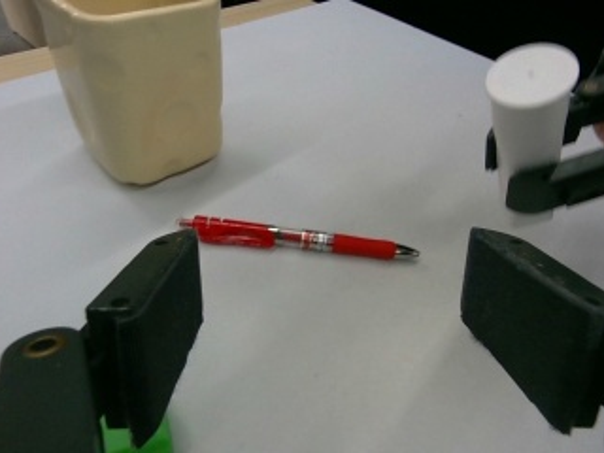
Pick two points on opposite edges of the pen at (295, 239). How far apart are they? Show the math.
Physical span ≈ 14.7 cm
Endpoints: (179, 225), (417, 255)
Span in the image = √((417 - 179)² + (255 - 225)²) = 240 px
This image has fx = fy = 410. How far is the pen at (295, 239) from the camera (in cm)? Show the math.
Depth = focal length · physical span / span in the image = 410 · 14.7 / 240 = 25.1 cm
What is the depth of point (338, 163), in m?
0.322
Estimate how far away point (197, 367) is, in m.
0.197
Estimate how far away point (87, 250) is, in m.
0.237
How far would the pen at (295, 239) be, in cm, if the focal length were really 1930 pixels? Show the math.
Depth = focal length · physical span / span in the image = 1930 · 14.7 / 240 = 118.2 cm
